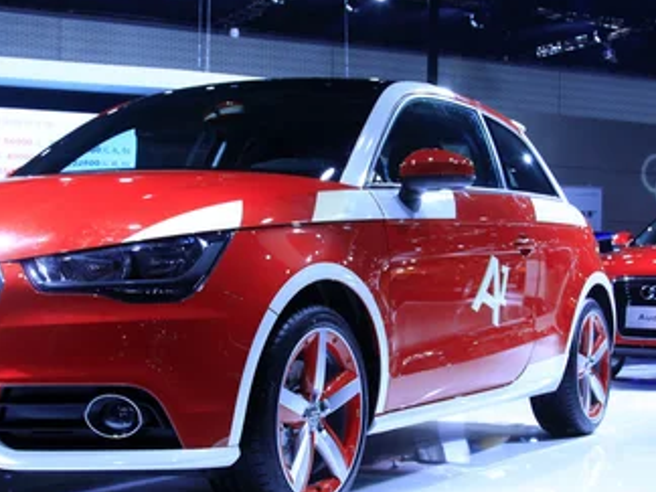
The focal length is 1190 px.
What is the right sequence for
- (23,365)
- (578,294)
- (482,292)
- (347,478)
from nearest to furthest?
(23,365)
(347,478)
(482,292)
(578,294)

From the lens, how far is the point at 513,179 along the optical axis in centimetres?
488

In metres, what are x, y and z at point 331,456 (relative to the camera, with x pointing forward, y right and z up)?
(3.50, 0.01, -0.62)

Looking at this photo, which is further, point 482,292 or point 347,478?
point 482,292

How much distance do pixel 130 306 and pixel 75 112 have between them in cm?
945

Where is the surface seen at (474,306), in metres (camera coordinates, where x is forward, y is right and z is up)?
(4.22, 0.52, -0.22)

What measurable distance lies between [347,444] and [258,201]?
81cm

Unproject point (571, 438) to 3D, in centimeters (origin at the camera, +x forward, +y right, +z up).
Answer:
(544, 112, -88)

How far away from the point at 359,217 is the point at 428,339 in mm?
564

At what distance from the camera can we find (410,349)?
3838 mm

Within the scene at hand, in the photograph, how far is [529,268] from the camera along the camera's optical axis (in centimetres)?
471

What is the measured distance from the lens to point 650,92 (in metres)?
20.4

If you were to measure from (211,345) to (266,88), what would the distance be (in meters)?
1.54

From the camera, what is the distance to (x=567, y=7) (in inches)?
689

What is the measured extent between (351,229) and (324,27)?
43.9 ft

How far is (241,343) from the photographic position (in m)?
3.07

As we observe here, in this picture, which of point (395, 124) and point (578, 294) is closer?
point (395, 124)

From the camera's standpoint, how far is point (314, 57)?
53.2 feet

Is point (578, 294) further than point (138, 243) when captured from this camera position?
Yes

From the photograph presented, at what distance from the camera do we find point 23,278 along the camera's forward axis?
2.94 m

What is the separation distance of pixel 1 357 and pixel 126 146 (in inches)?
57.9

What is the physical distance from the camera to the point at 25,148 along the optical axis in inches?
461

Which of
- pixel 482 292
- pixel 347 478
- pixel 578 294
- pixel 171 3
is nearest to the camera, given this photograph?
pixel 347 478
